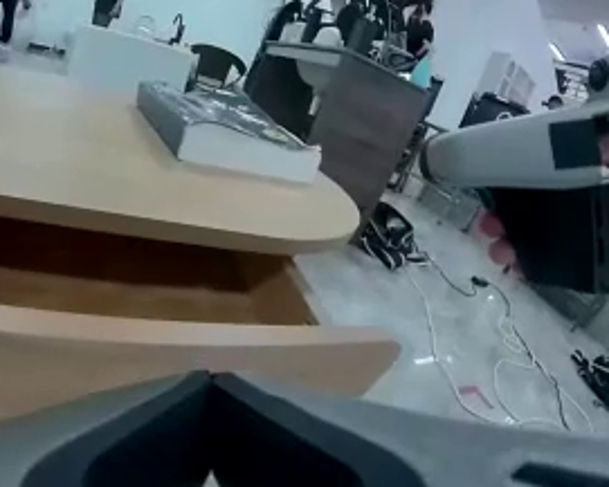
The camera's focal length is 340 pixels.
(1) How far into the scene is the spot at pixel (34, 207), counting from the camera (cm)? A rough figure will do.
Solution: 16 centimeters
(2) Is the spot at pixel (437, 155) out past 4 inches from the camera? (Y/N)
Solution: Y
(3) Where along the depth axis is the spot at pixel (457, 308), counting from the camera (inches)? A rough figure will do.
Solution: 61 inches
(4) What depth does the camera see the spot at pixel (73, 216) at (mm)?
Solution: 172 millimeters
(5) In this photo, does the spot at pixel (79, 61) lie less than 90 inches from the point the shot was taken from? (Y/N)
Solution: Y
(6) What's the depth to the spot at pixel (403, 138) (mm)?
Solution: 1422 millimeters
